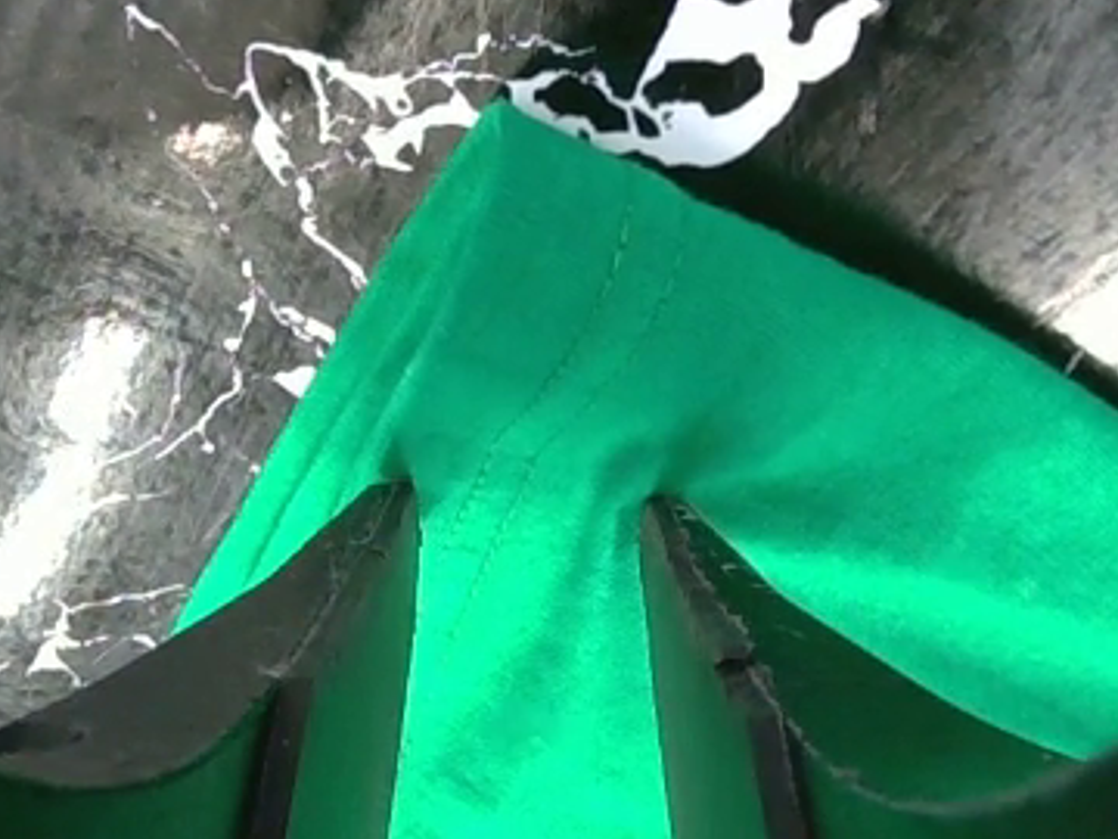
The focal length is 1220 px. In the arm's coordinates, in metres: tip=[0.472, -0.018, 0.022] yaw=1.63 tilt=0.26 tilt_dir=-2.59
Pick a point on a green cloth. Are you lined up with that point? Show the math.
Green cloth: at (572, 346)
Going straight down, the gripper lands at: (531, 512)
Error right in the image ≈ 0.003 m
Error up in the image ≈ 0.025 m
Image right, in the arm's axes = (cos(yaw), sin(yaw)) = (cos(1.63), sin(1.63)) = (-0.059, 0.998)
Image up, in the arm's axes = (-sin(yaw), cos(yaw)) = (-0.998, -0.059)
Move = error right × image right + error up × image up = 0.003 × (-0.059, 0.998) + 0.025 × (-0.998, -0.059) = (-0.025, 0.002) m
Target = tip + move = (0.472, -0.018) + (-0.025, 0.002) = (0.447, -0.016) m
Length of the move = √((-0.025)² + 0.002²) = 0.025 m
Lined up (within 0.02 m)? 0.025 ≥ 0.02, so no
